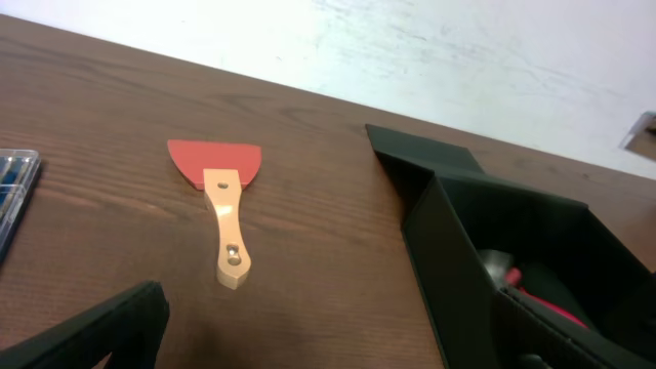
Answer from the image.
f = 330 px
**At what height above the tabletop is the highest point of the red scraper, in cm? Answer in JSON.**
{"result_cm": 1.6}

